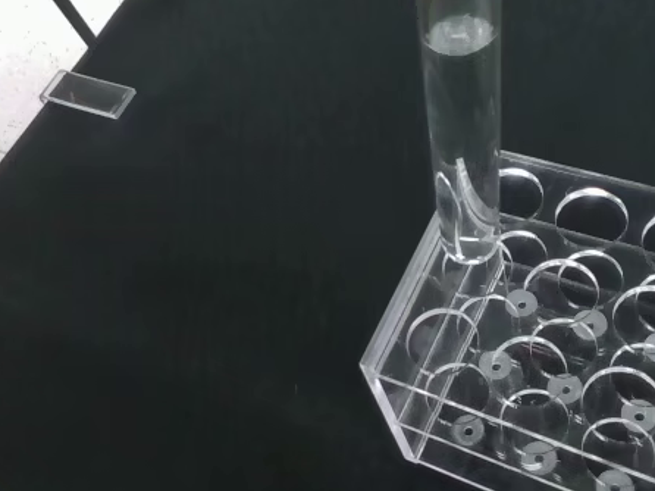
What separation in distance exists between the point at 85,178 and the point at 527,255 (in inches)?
7.72

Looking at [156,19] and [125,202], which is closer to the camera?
[125,202]

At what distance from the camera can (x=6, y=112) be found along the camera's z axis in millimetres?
1566

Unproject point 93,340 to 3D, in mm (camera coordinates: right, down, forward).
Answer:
(-90, 37, 351)

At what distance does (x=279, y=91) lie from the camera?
39.9 centimetres

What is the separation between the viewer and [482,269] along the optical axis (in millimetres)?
301

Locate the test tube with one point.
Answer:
(461, 124)

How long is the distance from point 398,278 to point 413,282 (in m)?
0.083

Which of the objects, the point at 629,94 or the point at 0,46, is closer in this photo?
the point at 629,94

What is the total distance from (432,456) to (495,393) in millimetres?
30

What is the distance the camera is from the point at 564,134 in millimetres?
353

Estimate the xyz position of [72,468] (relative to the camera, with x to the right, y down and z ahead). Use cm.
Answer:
(-9.0, 7.9, 32.4)

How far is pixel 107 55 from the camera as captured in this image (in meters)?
0.437

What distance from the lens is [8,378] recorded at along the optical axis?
35.1 cm

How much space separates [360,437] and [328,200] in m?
0.101

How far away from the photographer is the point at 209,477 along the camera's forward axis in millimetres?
310

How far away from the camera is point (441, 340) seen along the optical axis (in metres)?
0.278

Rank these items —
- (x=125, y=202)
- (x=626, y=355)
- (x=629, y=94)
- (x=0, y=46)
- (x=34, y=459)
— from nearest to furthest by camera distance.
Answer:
(x=626, y=355), (x=34, y=459), (x=629, y=94), (x=125, y=202), (x=0, y=46)
